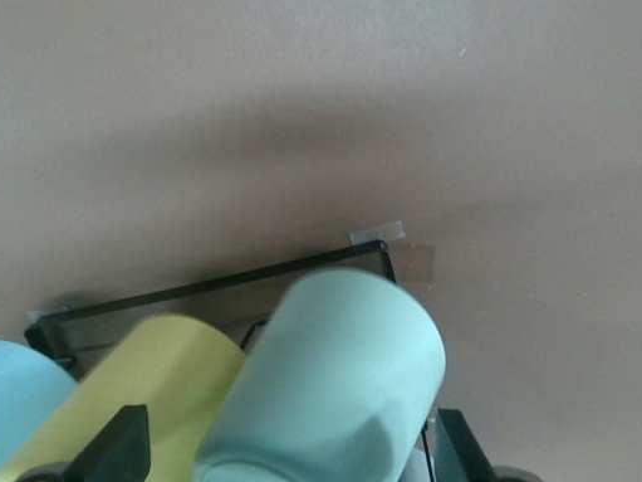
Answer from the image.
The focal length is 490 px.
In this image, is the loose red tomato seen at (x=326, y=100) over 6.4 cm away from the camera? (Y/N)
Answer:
Not in view.
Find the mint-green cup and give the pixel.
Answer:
(x=326, y=417)
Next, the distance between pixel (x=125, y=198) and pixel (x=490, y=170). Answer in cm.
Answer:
About 20.3 cm.
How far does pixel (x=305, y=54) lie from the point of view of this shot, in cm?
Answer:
About 24.4 cm.
